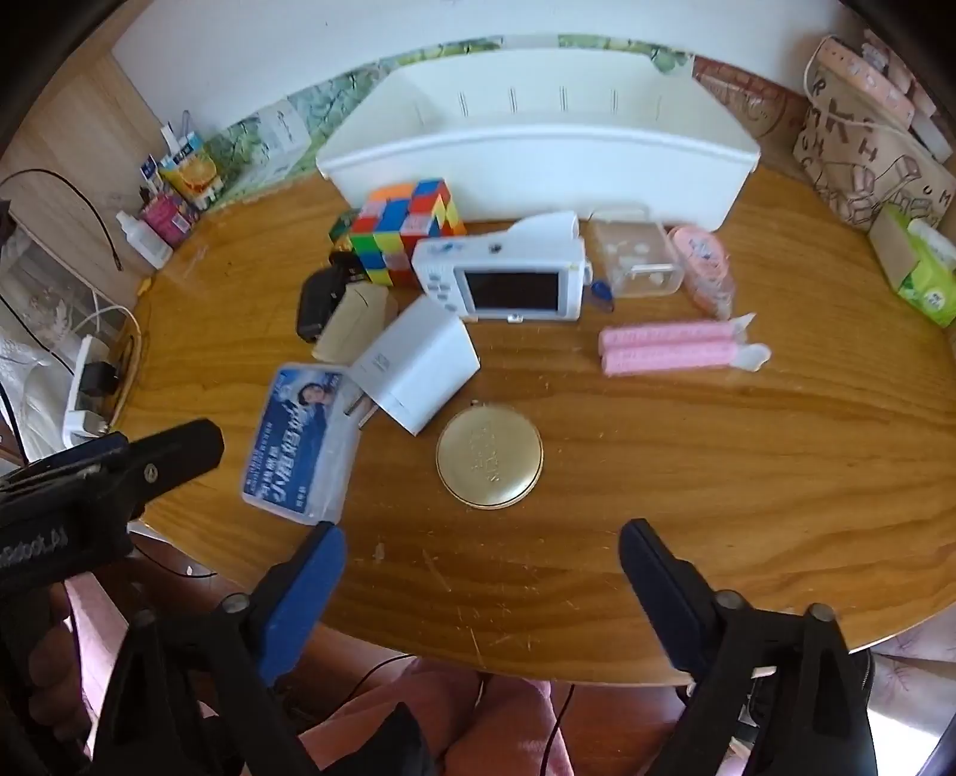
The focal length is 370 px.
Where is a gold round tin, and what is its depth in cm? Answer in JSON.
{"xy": [489, 456], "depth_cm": 17.7}
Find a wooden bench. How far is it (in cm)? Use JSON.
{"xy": [686, 466], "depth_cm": 17.4}
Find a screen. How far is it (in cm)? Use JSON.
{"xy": [508, 283], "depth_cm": 18.3}
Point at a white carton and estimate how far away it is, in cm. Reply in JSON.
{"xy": [538, 169], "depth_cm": 19.4}
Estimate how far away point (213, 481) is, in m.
0.223
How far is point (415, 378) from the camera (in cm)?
16.6
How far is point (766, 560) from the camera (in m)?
0.148
